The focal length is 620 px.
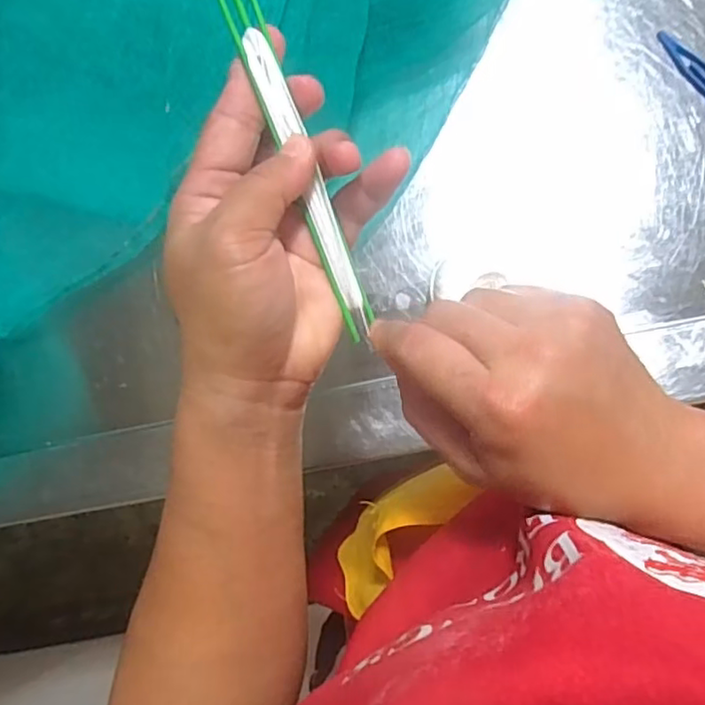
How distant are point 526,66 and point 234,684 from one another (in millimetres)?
433

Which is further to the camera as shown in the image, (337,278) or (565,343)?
(337,278)

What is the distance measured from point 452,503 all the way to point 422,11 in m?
0.322

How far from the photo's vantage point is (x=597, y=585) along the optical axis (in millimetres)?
166

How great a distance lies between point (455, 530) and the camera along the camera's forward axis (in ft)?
0.972

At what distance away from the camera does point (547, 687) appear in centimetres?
14.4

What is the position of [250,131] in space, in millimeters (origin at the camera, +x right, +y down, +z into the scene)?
(-41, -89, 259)

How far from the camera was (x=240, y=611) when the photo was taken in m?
0.272

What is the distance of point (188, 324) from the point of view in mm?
241

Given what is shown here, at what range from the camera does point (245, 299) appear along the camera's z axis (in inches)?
9.08

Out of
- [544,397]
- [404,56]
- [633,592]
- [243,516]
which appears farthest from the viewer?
[404,56]

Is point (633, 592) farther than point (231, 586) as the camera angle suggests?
No

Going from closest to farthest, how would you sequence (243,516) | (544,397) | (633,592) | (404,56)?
(633,592), (544,397), (243,516), (404,56)

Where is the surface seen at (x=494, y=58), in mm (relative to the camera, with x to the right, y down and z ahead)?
(103, -211, 454)

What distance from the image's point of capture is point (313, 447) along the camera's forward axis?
1.388ft

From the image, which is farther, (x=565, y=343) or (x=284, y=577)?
(x=284, y=577)

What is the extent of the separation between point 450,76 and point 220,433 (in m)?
0.326

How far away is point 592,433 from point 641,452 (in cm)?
2.5

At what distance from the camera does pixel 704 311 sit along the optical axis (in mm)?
403

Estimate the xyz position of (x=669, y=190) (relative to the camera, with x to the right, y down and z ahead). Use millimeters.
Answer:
(217, -110, 421)

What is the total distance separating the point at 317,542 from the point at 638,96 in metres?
0.383

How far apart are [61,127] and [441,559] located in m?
0.417

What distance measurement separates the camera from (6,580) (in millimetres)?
1413
